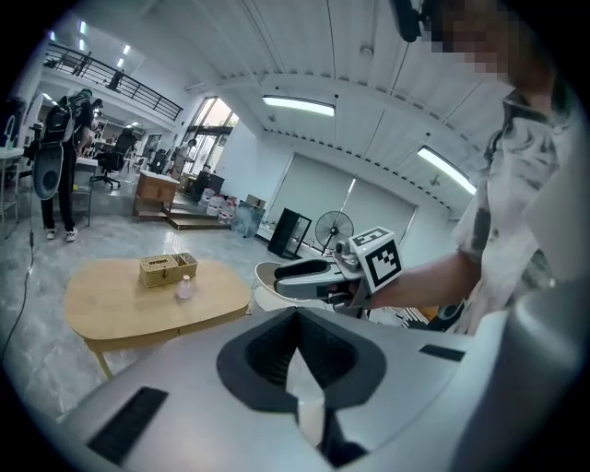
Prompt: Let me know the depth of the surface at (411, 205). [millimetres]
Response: 3197 mm

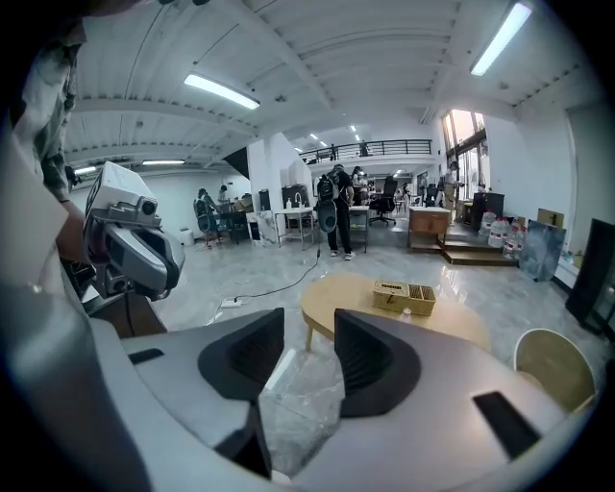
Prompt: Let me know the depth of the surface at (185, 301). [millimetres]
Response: 1550 mm

